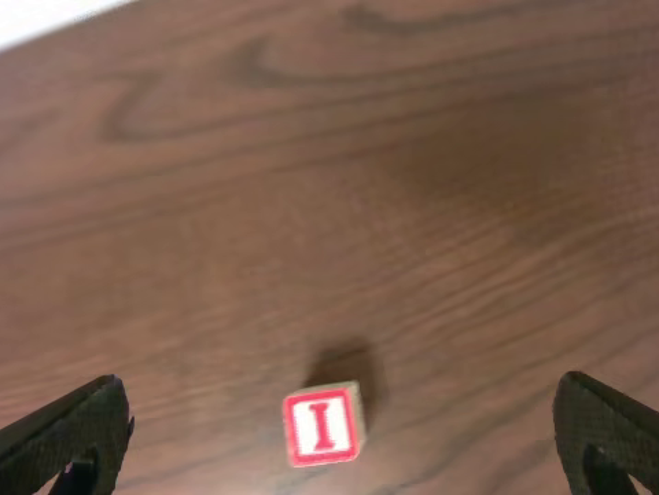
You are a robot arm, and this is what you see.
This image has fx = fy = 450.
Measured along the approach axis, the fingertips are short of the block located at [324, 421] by 2.9 inches.
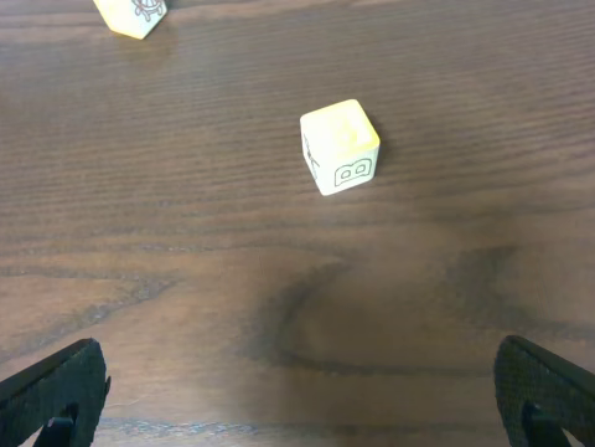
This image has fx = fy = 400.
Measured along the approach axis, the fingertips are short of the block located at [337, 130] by 4.6 inches.
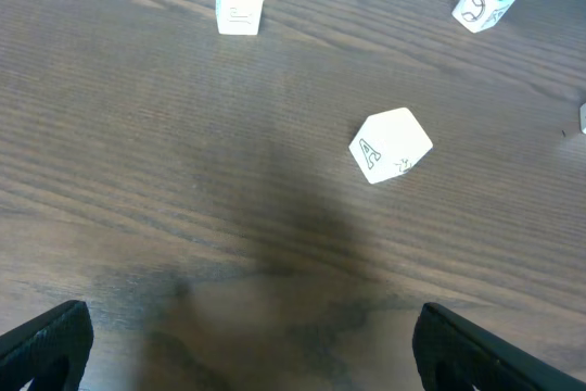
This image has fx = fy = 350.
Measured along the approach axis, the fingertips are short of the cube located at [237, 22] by 8.4 inches.
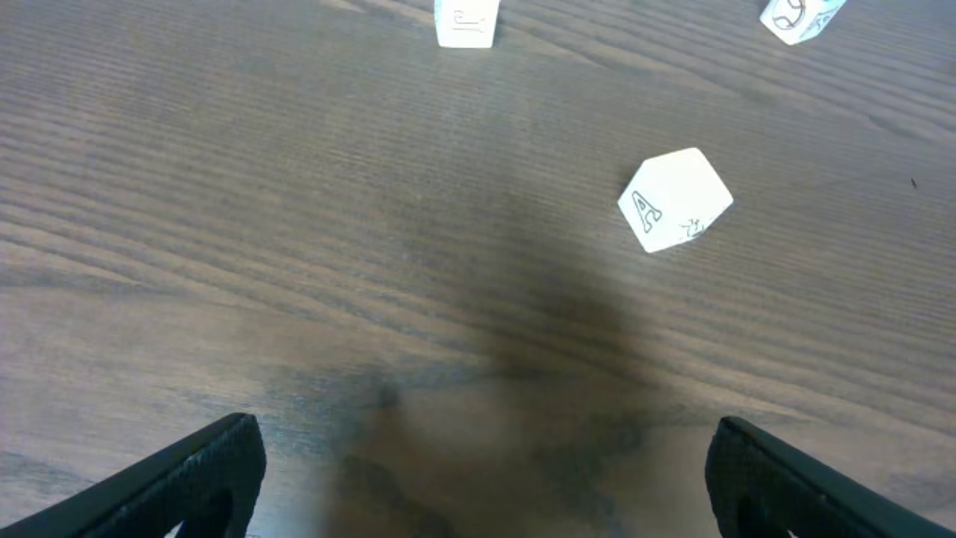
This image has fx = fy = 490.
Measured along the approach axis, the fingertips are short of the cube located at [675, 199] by 4.6 inches.
